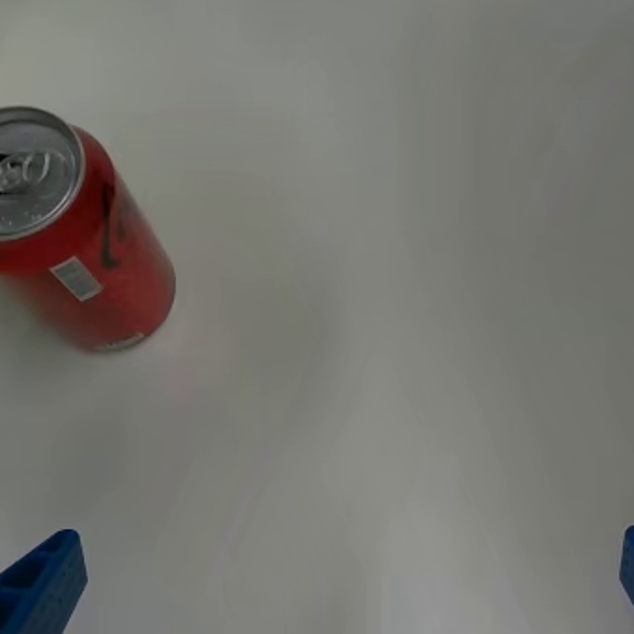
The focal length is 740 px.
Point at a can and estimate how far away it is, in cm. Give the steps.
Location: (42, 206)
Opposite edges: (8, 279), (115, 172)
Apparent size = √((115 - 8)² + (279 - 172)²) = 151 px
Physical size ≈ 5.6 cm
Depth = focal length · physical size / apparent size = 740 · 5.6 / 151 = 27.4 cm
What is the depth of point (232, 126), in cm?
40.8
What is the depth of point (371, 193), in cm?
39.3
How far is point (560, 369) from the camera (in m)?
0.360
